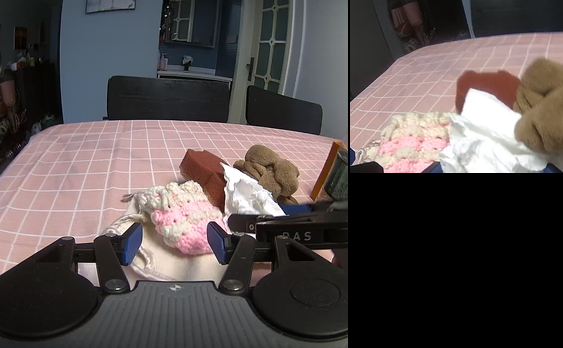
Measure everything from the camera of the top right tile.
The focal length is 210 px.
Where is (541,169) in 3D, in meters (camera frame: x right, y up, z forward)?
(0.052, -0.051, 0.116)

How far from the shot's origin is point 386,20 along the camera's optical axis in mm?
2552

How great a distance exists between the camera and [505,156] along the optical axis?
0.423 feet

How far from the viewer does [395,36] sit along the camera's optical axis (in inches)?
105.87

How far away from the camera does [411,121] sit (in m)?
0.190

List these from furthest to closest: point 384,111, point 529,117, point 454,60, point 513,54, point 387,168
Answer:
point 454,60
point 513,54
point 384,111
point 387,168
point 529,117

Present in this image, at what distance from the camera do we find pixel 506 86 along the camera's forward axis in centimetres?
19.0

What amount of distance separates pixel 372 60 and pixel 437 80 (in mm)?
2241

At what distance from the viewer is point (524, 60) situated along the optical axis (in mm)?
364

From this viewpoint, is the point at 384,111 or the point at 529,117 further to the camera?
the point at 384,111

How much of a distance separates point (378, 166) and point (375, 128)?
0.596ft

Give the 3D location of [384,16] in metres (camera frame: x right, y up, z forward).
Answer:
(-0.950, 0.908, 2.525)

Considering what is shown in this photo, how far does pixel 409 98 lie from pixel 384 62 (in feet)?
7.732

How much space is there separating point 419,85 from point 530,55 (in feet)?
0.700

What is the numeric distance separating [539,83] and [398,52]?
9.080 ft

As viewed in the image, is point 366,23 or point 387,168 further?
point 366,23

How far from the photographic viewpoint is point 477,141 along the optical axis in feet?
0.457

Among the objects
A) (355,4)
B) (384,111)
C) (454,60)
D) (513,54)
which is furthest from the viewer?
(355,4)

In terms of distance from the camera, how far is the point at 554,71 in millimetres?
139

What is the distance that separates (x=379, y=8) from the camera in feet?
7.999

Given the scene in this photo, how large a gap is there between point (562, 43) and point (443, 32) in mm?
2814

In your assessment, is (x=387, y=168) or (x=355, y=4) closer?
(x=387, y=168)

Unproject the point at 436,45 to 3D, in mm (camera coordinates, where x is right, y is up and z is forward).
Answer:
(-60, 119, 610)
